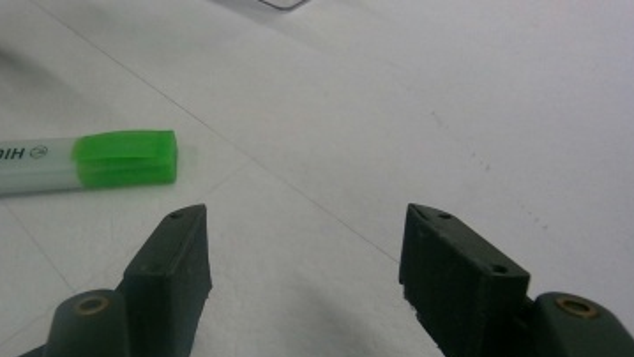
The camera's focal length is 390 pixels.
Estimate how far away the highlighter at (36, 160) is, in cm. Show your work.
Physical span ≈ 2.2 cm
Endpoints: (35, 140), (39, 191)
Span in pixels = √((39 - 35)² + (191 - 140)²) = 51 px
Depth = focal length · physical span / span in pixels = 390 · 2.2 / 51 = 16.8 cm
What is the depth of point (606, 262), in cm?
15.0
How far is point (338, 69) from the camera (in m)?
0.22
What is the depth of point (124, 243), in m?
0.15
